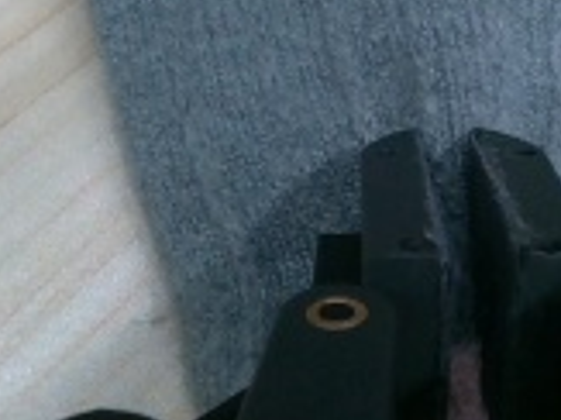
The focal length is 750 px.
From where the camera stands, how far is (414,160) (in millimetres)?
91

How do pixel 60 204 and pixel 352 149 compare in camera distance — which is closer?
pixel 352 149

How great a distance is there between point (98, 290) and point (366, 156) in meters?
0.047

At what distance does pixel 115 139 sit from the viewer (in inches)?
4.56

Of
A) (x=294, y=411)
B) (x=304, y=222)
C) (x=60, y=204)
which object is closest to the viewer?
(x=294, y=411)

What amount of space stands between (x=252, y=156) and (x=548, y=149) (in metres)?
0.040

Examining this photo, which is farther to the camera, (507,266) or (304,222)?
(304,222)

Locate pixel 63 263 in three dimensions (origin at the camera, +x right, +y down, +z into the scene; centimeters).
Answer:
(-3.2, 0.8, 11.8)

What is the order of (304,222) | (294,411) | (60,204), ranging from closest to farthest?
(294,411)
(304,222)
(60,204)

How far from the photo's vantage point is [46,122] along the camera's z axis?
12.3 centimetres

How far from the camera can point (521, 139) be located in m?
0.094

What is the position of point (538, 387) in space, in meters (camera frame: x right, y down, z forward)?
(0.027, 0.019, 0.077)

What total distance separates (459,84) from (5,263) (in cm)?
7.2

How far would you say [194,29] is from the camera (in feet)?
0.343

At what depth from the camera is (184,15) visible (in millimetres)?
105

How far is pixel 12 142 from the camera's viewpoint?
0.403 feet

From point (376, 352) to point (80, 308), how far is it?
6.3cm

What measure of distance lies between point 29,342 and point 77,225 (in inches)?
0.71

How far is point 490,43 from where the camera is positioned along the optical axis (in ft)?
0.327

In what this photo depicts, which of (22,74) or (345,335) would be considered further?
(22,74)

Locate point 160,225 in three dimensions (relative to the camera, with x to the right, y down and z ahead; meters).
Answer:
(-0.016, 0.002, 0.104)

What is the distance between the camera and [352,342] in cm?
6.7

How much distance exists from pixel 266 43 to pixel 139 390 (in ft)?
0.171
